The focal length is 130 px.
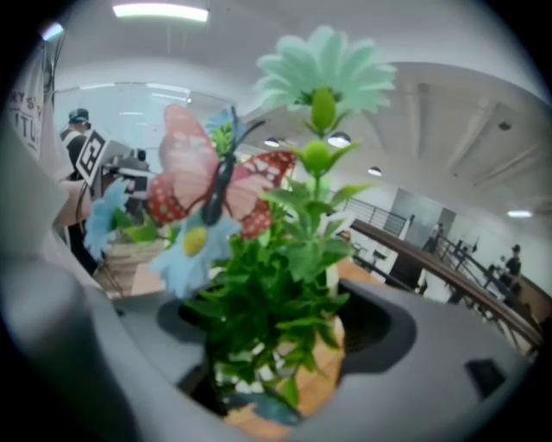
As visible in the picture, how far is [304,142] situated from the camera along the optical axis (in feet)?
17.167

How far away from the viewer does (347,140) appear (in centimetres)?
231.4

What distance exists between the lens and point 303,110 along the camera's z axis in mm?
3530

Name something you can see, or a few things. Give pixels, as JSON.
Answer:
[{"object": "flowers", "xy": [276, 260]}]
